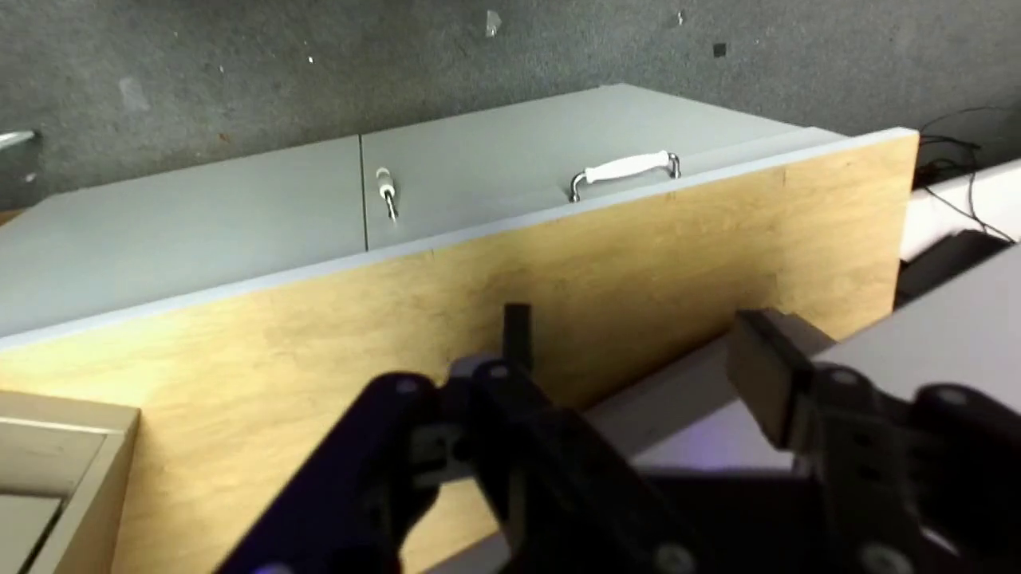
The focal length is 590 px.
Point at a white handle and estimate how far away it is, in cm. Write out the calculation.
Pixel: (628, 166)
Edges: (584, 176), (669, 157)
Size in pixels = sqrt((669 - 584)**2 + (176 - 157)**2) = 87 px
True size ~ 10.3 cm
Depth = focal length * true size / size in pixels = 590 * 10.3 / 87 = 69.9 cm
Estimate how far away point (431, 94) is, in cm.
142.5
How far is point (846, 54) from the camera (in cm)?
160.8
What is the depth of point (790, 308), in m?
0.68
